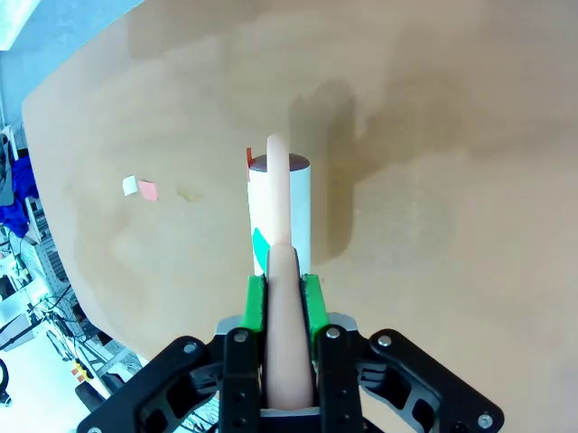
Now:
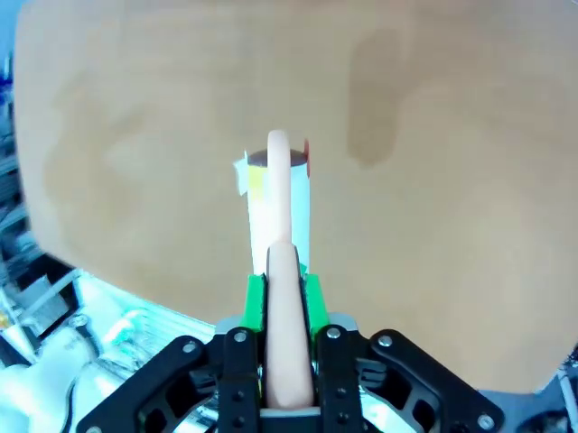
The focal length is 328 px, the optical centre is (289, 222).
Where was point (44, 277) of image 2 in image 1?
hidden
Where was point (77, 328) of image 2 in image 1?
hidden
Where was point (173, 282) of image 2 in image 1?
hidden
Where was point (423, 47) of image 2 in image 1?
[404, 65]
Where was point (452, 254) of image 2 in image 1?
[499, 359]
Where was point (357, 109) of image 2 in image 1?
[331, 182]
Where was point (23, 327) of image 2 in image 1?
[103, 378]
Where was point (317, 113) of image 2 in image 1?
hidden
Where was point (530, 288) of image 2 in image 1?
out of view
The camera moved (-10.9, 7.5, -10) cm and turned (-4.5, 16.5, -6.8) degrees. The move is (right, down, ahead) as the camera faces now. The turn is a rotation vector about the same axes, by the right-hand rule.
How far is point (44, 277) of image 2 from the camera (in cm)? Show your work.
Same point in image 1: hidden, so can't triangulate
Depth: about 167.3 cm
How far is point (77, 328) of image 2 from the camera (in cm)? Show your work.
Same point in image 1: hidden, so can't triangulate
Depth: about 66.0 cm
